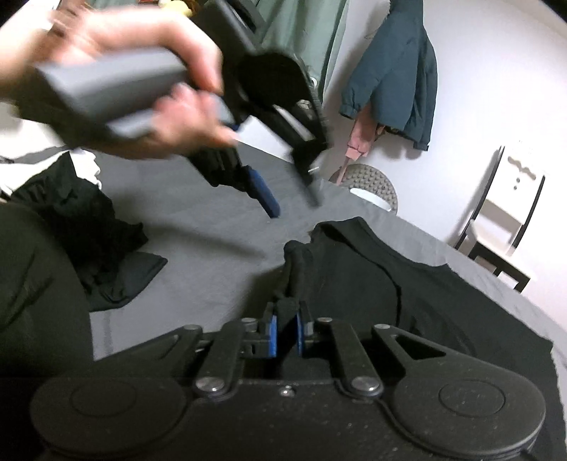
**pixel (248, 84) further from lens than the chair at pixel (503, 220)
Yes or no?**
No.

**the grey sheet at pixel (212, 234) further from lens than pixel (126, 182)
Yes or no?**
No.

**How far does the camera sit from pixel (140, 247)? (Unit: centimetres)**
Roughly 27.9 cm.

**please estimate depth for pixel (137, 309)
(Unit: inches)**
Roughly 8.3 in.

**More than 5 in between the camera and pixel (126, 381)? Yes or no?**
No.

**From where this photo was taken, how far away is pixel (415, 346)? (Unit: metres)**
Roughly 0.075 m.

